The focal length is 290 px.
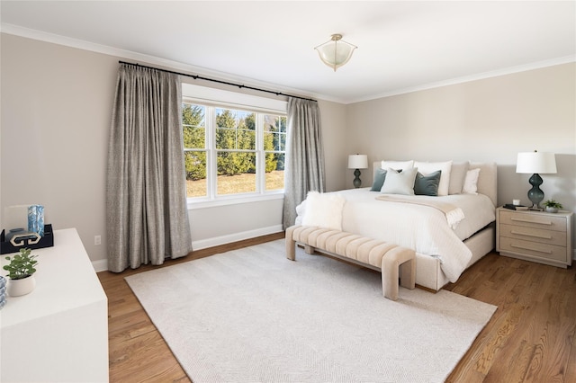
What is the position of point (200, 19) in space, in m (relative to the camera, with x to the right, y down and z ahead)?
(-0.75, -1.48, 2.52)

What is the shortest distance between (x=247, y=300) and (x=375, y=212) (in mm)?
1538

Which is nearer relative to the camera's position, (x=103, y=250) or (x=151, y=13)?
(x=151, y=13)

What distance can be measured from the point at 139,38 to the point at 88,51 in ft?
2.04

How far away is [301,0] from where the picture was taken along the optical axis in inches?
87.0

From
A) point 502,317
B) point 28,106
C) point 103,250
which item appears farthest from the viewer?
point 103,250

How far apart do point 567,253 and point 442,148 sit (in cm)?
203

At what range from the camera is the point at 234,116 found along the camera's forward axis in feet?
14.2

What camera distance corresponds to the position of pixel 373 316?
2.24 metres

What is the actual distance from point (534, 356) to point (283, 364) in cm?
153

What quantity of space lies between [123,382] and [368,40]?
3.35 metres

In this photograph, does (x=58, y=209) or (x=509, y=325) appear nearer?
(x=509, y=325)

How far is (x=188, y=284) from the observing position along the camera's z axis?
2.87 m

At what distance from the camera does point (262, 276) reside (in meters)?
3.03

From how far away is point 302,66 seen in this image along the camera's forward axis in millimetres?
3715

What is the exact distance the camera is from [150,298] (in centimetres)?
259

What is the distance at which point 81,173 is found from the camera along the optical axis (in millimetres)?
3068

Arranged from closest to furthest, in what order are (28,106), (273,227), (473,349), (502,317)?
(473,349) < (502,317) < (28,106) < (273,227)

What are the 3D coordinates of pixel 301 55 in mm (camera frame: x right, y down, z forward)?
(148, -1551, 3338)

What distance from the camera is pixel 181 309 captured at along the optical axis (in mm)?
2393

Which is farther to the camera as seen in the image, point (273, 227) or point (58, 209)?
point (273, 227)

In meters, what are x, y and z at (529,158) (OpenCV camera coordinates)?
(2.75, -0.37, 3.34)

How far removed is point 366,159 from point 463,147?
1.55 m
